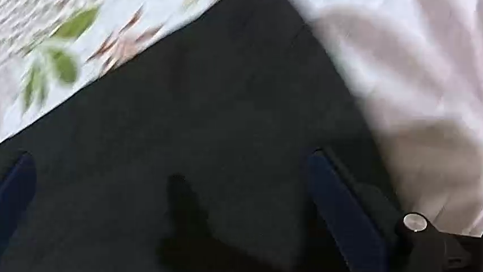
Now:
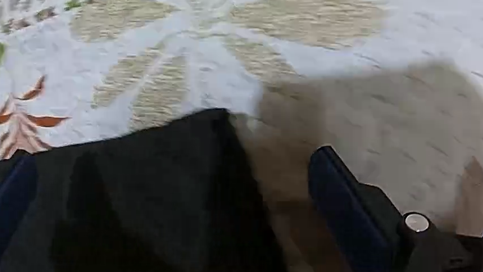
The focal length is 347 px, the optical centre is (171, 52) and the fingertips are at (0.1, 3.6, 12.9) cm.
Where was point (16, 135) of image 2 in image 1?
[120, 53]
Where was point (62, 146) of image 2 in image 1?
[161, 40]
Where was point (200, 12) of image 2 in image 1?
out of view
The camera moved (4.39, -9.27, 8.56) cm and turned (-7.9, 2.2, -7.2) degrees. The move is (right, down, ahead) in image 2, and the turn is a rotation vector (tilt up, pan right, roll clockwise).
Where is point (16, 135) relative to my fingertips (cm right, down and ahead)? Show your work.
In image 1: (120, 53)
Lens distortion: large, but it mostly cancels out here
With the camera's turn undone = (120, 53) rotated by (7.9, -2.2, 7.2) degrees = (109, -3)
Disparity in y = -3 - 135 = -138 px
Pixels from centre = -3 - 52 = -55 px
Depth = (focal length * move down - pixels from centre * move ahead) / disparity = (347 * (-9.27) - (-55) * 8.56) / (-138) = (-3216.69 - (-470.8)) / (-138) = -2745.89 / (-138) = 19.9 cm
Right of the camera: about -9.8 cm
Down from the camera: about 5.2 cm
Offset = (right, down, depth) - fingertips = (-9.8, 5.2, 19.9) - (0.1, 3.6, 12.9) = (-9.9, 1.6, 7.0) cm
Between the fingers? no
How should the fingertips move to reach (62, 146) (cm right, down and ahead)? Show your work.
In image 1: (161, 40)
Lens distortion: small
With the camera's turn undone = (161, 40) rotated by (7.9, -2.2, 7.2) degrees = (152, -10)
Disparity in y = -10 - 146 = -156 px
Pixels from centre = -10 - 52 = -62 px
Depth = (focal length * move down - pixels from centre * move ahead) / disparity = (347 * (-9.27) - (-62) * 8.56) / (-156) = (-3216.69 - (-530.72)) / (-156) = -2685.97 / (-156) = 17.2 cm
Right of the camera: about -5.7 cm
Down from the camera: about 4.9 cm
Offset = (right, down, depth) - fingertips = (-5.7, 4.9, 17.2) - (0.1, 3.6, 12.9) = (-5.8, 1.3, 4.3) cm
Between the fingers? no
